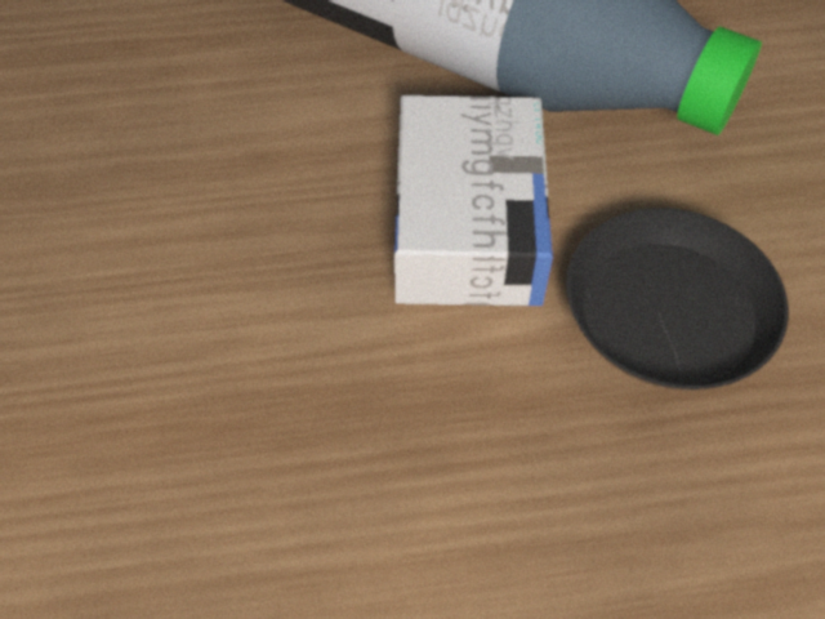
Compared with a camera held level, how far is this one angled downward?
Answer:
56°.
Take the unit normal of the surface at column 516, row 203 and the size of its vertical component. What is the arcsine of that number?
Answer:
90°.
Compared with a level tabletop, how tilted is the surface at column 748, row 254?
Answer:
63°.
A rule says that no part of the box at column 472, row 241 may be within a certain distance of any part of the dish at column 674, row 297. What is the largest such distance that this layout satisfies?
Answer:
0.5 cm.
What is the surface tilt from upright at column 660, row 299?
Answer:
90°.
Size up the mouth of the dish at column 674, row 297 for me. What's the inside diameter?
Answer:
5.9 cm.
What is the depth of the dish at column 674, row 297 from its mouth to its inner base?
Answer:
0.9 cm.
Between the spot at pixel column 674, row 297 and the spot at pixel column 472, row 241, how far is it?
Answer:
6.4 cm.
